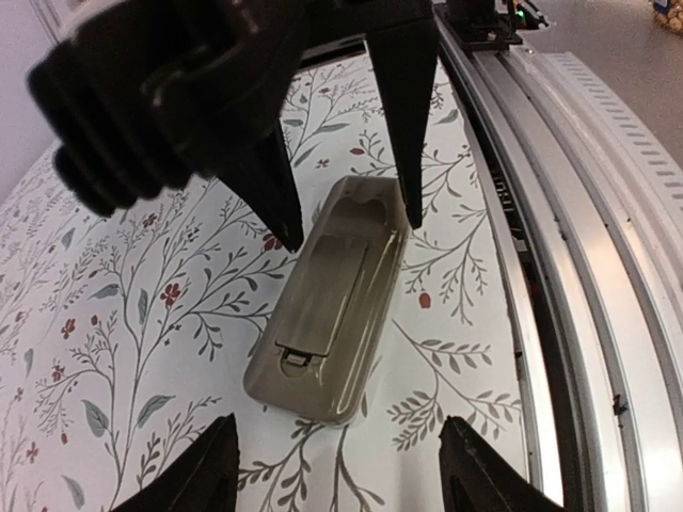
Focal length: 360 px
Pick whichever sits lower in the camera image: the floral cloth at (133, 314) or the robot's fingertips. the robot's fingertips
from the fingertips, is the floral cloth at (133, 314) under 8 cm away nope
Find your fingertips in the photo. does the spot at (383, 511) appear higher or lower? lower
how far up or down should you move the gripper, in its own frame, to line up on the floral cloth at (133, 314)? down 3.5 cm
